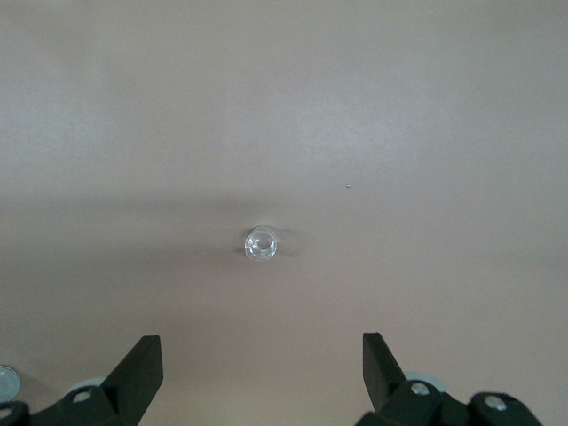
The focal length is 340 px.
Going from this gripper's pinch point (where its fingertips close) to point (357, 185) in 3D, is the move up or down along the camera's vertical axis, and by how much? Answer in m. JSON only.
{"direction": "up", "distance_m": 0.111}

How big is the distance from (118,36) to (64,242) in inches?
14.56

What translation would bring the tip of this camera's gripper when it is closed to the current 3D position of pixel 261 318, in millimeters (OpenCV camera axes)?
(-35, 133, 474)

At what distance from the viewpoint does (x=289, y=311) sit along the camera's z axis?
636 millimetres

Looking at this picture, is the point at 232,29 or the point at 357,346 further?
the point at 357,346

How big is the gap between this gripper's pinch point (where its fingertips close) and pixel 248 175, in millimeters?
455

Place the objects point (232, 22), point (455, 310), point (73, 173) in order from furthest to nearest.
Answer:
point (455, 310)
point (73, 173)
point (232, 22)

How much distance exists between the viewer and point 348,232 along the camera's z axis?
24.15 inches

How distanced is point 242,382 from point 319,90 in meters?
0.556

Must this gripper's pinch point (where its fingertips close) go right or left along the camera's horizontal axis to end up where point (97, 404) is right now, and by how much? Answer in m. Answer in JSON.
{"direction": "left", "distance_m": 0.045}

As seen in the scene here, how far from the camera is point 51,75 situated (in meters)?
0.571

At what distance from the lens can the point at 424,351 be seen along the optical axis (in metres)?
0.650

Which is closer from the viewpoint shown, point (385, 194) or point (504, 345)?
point (385, 194)

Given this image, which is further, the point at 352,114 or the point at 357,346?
the point at 357,346

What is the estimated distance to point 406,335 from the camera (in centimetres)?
64.4

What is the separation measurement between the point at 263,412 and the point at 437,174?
55.7 cm

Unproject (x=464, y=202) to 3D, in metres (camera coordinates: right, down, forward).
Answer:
(0.316, -0.021, 0.606)

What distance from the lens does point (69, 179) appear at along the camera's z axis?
1.961 feet

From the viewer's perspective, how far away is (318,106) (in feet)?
1.900

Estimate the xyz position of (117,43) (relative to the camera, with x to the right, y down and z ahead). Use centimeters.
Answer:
(-27.9, -28.2, 56.2)

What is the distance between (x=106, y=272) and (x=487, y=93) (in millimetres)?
738

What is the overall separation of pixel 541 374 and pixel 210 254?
674 millimetres

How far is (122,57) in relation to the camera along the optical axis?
566 mm

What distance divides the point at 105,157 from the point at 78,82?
0.130 meters

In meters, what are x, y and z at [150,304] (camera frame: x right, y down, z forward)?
(-0.251, 0.168, 0.633)

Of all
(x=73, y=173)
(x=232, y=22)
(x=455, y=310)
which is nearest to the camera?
(x=232, y=22)

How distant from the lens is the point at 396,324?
64.1 cm
